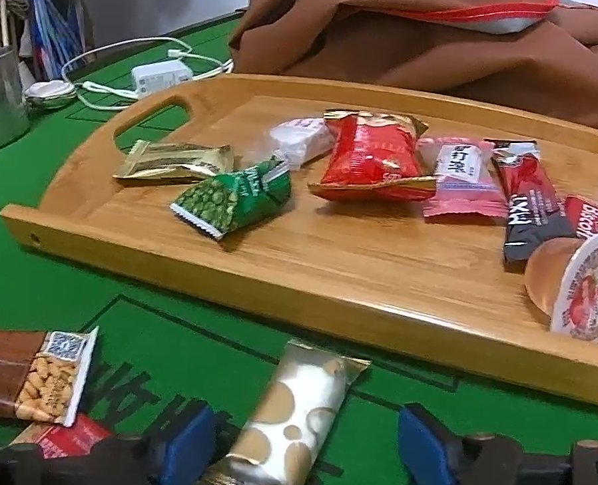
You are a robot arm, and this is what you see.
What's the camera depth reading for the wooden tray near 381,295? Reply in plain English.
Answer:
Close to 0.181 m.
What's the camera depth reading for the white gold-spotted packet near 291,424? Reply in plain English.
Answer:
Close to 0.151 m.
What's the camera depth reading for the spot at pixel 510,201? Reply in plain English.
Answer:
Close to 0.250 m.
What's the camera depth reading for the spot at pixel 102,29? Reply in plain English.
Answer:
Close to 1.168 m.
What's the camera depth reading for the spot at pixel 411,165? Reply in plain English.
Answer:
Close to 0.252 m.
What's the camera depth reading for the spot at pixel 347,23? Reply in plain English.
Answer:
Close to 0.385 m.
